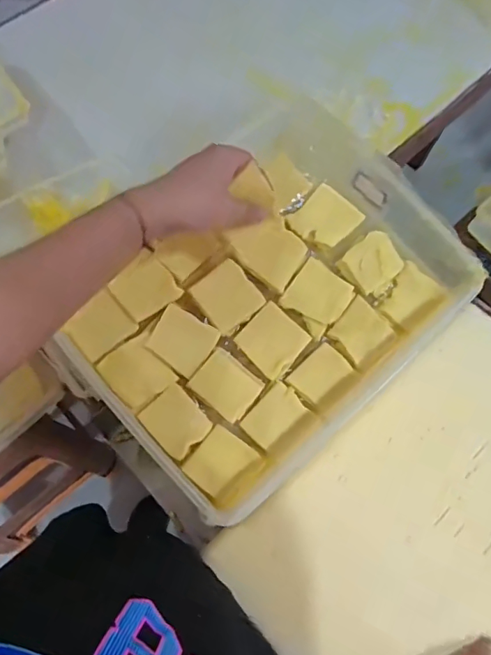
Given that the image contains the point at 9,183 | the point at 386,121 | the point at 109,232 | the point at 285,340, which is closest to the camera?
the point at 109,232

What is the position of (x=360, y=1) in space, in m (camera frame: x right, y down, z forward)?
(0.286, -0.810, 1.243)

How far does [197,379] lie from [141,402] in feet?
0.20

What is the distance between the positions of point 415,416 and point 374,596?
0.22 m

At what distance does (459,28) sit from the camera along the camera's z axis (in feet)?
4.07

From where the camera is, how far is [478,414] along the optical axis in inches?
24.17

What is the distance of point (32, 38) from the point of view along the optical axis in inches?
43.39

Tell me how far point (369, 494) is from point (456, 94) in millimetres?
952

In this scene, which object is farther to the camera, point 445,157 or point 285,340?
point 445,157

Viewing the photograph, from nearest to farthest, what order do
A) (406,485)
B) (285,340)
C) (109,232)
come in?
(109,232), (285,340), (406,485)

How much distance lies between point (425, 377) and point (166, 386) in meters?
0.35

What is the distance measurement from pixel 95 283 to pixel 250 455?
0.696 ft

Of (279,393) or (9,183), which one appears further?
(9,183)

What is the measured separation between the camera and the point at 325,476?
22.76 inches

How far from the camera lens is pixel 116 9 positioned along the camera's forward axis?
3.687 ft

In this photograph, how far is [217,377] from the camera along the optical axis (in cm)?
47.5

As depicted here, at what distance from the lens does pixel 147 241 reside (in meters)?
0.38

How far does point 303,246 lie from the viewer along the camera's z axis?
0.52m

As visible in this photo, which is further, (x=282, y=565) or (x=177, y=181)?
(x=282, y=565)

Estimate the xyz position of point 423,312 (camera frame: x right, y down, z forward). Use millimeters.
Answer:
(188, -15, 512)

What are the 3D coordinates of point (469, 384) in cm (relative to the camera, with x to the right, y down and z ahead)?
(28.9, 7.5, 62.4)

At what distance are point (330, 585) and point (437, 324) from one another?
1.034 ft

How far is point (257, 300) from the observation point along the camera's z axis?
19.66 inches
